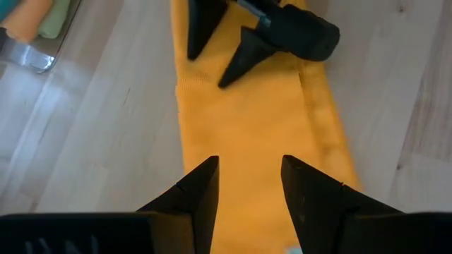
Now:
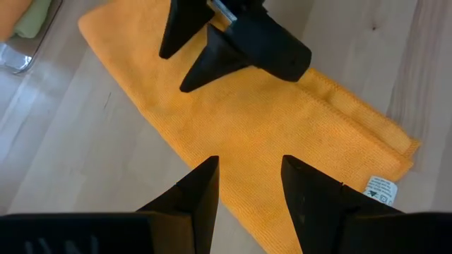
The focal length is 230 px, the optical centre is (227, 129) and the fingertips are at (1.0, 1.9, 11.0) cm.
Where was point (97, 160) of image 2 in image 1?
[119, 156]
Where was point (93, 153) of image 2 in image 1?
[115, 149]
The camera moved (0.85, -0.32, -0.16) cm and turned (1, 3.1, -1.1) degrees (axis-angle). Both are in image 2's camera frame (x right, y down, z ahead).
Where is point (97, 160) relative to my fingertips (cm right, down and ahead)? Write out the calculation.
Match in image 1: (119, 156)
Lens distortion: small
With the camera's turn undone = (119, 156) rotated by (-1, -3.1, 1.1) degrees = (103, 159)
Parallax in x = 103 - 97 = 6 px, too small to triangulate
Estimated depth ≈ 27.6 cm
Right of the camera ≈ -15.8 cm
Down from the camera ≈ 3.8 cm
From the fingertips = (right, down, depth) - fingertips = (-15.8, 3.8, 27.6) - (1.0, 1.9, 11.0) = (-16.8, 1.9, 16.6) cm
Between the fingers? no
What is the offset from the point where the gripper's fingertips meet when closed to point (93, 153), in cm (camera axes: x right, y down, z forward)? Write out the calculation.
Match in image 1: (115, 149)
Lens distortion: small
With the camera's turn undone = (115, 149) rotated by (-1, -3.1, 1.1) degrees = (99, 151)
Parallax in x = 99 - 93 = 6 px, too small to triangulate
Estimated depth ≈ 28.0 cm
Right of the camera ≈ -16.6 cm
Down from the camera ≈ 3.0 cm
From the fingertips = (right, down, depth) - fingertips = (-16.6, 3.0, 28.0) - (1.0, 1.9, 11.0) = (-17.6, 1.1, 17.0) cm
Between the fingers? no
